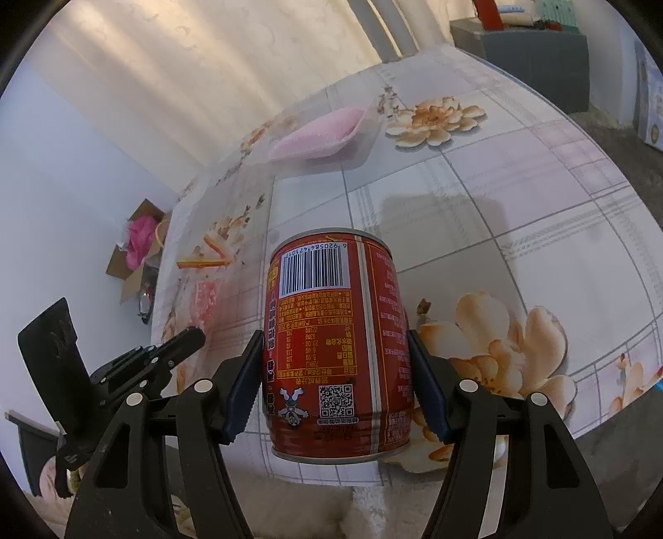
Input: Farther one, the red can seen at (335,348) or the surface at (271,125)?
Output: The surface at (271,125) is further.
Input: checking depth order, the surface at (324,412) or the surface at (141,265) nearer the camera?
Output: Should be the surface at (324,412).
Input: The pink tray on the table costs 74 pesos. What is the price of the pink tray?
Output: 74 pesos
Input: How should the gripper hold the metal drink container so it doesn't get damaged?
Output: Grip its sides gently, without crushing
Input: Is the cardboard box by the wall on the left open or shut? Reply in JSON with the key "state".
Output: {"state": "open"}
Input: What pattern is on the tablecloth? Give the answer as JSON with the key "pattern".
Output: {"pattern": "large flowers over a checked grid of lines"}
